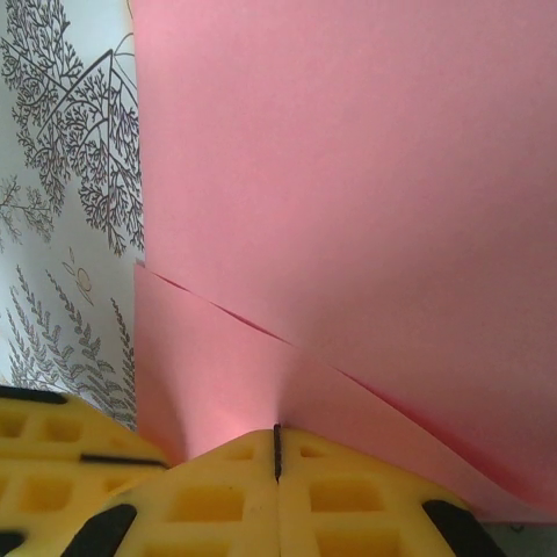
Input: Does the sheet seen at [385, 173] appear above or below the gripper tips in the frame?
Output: Above
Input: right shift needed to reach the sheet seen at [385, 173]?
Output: Yes
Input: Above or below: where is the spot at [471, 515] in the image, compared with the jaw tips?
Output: Below
